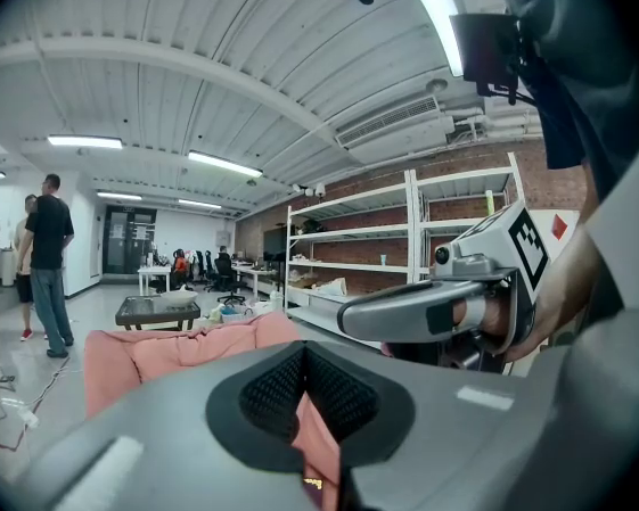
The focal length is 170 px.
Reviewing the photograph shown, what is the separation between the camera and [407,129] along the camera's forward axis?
1.611 m

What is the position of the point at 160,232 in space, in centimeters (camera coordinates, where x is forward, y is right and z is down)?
(413.5, -504.3, -74.7)

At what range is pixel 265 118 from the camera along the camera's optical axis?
73.03 inches

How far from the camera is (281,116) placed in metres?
1.843

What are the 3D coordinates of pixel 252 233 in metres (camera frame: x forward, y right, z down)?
(5.219, -2.147, -0.703)

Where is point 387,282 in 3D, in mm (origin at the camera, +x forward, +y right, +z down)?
(2356, 969, 384)

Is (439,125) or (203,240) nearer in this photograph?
(439,125)

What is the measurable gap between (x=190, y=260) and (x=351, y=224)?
14.323 ft

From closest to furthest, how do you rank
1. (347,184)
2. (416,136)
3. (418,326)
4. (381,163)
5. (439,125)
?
(418,326), (439,125), (416,136), (381,163), (347,184)

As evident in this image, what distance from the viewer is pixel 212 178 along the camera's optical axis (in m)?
3.439

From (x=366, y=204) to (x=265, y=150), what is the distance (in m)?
1.926

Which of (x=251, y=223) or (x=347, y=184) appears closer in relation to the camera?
(x=347, y=184)

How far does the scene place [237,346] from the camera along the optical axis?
1.468 ft

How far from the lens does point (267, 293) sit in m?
4.407

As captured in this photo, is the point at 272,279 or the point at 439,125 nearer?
the point at 439,125

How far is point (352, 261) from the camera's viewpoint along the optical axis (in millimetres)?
2767

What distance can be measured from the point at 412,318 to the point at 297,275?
106.46 inches

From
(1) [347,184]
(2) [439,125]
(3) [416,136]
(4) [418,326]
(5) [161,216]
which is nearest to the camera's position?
(4) [418,326]

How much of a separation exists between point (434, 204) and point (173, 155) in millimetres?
4218

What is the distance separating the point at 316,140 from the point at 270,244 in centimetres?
235.2

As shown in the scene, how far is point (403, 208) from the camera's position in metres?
2.170

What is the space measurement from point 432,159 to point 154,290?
5585mm

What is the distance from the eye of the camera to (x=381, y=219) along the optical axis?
2409mm
